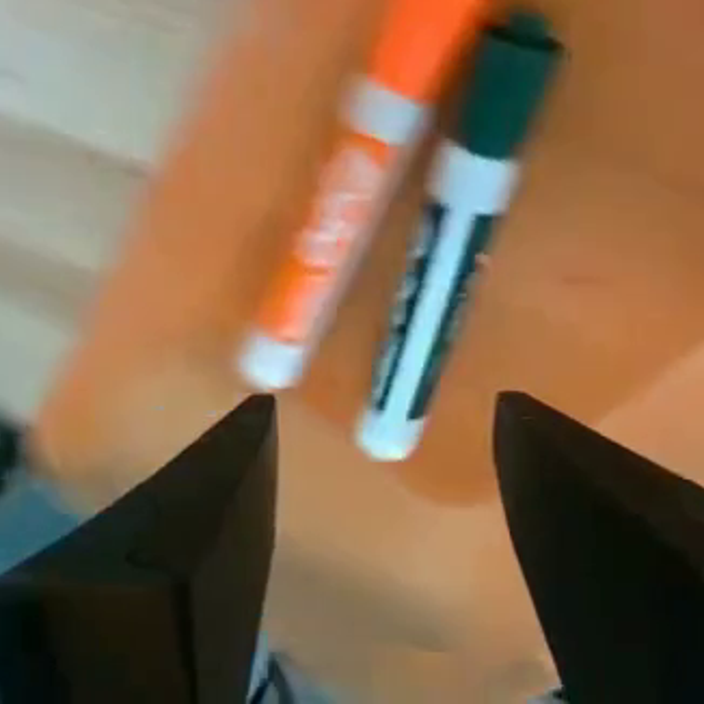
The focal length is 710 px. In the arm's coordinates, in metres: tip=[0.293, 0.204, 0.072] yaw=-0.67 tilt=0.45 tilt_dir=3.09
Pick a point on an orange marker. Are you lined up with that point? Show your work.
Orange marker: at (348, 186)
Going straight down, the gripper lands at: (483, 244)
Error right in the picture ≈ -0.032 m
Error up in the picture ≈ 0.009 m
Picture right, in the arm's axes = (cos(yaw), sin(yaw)) = (cos(-0.67), sin(-0.67)) = (0.784, -0.621)
Picture up, in the arm's axes = (-sin(yaw), cos(yaw)) = (0.621, 0.784)
Move = error right × picture right + error up × picture up = -0.032 × (0.784, -0.621) + 0.009 × (0.621, 0.784) = (-0.019, 0.027) m
Goal = tip + move = (0.293, 0.204) + (-0.019, 0.027) = (0.274, 0.231) m
Distance to move = √((-0.019)² + 0.027²) = 0.033 m
Lined up (within 0.02 m)? 0.033 ≥ 0.02, so no
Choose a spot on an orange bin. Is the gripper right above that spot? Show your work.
Orange bin: at (683, 186)
Going straight down, the gripper lands at: (483, 244)
Error right in the picture ≈ 0.038 m
Error up in the picture ≈ 0.013 m
Picture right, in the arm's axes = (cos(yaw), sin(yaw)) = (cos(-0.67), sin(-0.67)) = (0.784, -0.621)
Picture up, in the arm's axes = (-sin(yaw), cos(yaw)) = (0.621, 0.784)
Move = error right × picture right + error up × picture up = 0.038 × (0.784, -0.621) + 0.013 × (0.621, 0.784) = (0.038, -0.013) m
Goal = tip + move = (0.293, 0.204) + (0.038, -0.013) = (0.331, 0.191) m
Distance to move = √(0.038² + (-0.013)²) = 0.040 m
Lined up (within 0.02 m)? 0.040 ≥ 0.02, so no
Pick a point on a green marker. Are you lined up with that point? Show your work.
Green marker: at (450, 232)
Going straight down, the gripper lands at: (483, 244)
Error right in the picture ≈ -0.007 m
Error up in the picture ≈ 0.003 m
Picture right, in the arm's axes = (cos(yaw), sin(yaw)) = (cos(-0.67), sin(-0.67)) = (0.784, -0.621)
Picture up, in the arm's axes = (-sin(yaw), cos(yaw)) = (0.621, 0.784)
Move = error right × picture right + error up × picture up = -0.007 × (0.784, -0.621) + 0.003 × (0.621, 0.784) = (-0.004, 0.007) m
Goal = tip + move = (0.293, 0.204) + (-0.004, 0.007) = (0.289, 0.211) m
Distance to move = √((-0.004)² + 0.007²) = 0.008 m
Lined up (within 0.02 m)? 0.008 < 0.02, so yes
